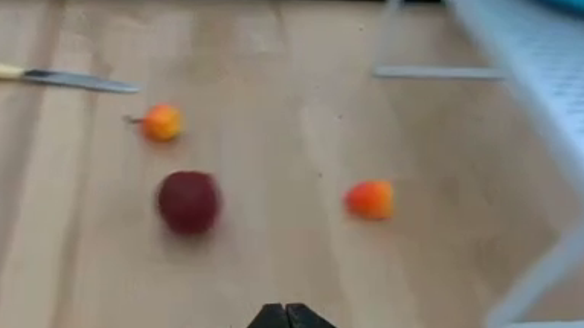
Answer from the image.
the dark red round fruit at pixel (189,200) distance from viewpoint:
33.9 centimeters
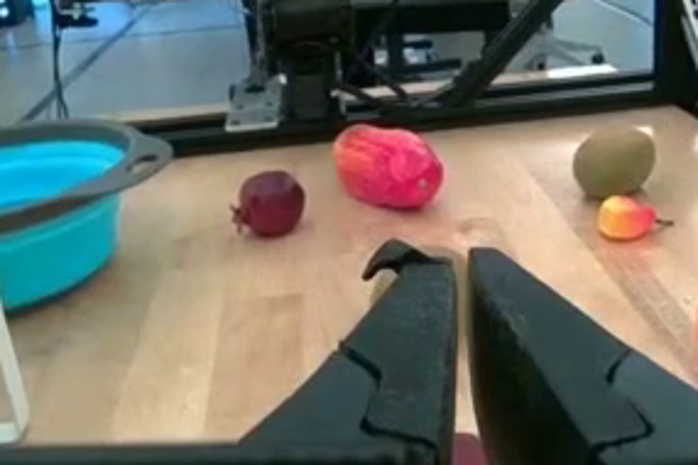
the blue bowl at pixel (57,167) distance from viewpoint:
58.7 centimeters
